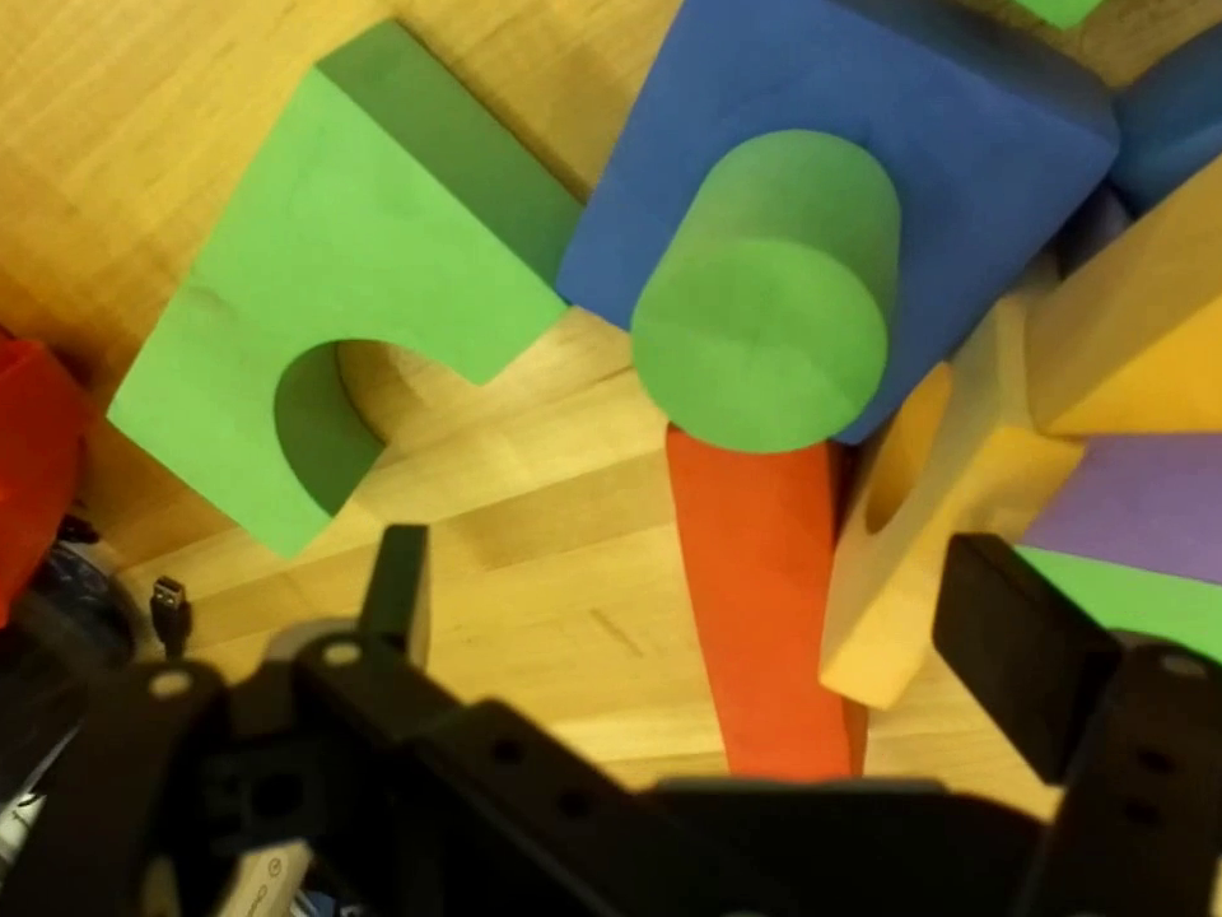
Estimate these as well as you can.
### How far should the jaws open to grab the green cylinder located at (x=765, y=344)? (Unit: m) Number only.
0.036

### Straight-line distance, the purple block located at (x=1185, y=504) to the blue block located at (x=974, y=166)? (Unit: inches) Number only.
3.3

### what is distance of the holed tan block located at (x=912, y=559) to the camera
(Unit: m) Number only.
0.168

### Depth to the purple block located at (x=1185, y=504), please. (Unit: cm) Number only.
18.4

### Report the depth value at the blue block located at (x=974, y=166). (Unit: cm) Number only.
15.6

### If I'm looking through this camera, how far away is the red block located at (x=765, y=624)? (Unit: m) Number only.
0.246

